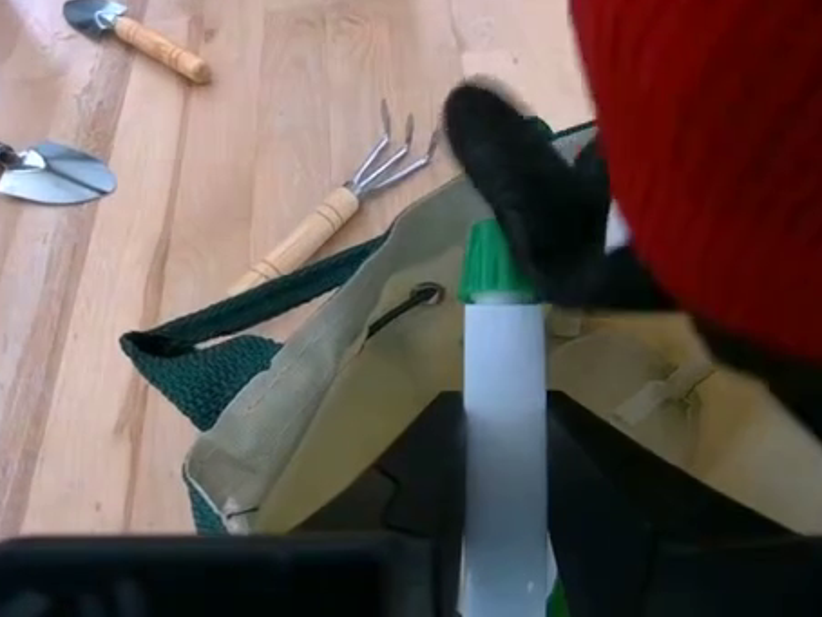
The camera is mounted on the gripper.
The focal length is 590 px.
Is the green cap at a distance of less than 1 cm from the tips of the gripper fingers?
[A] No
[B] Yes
A
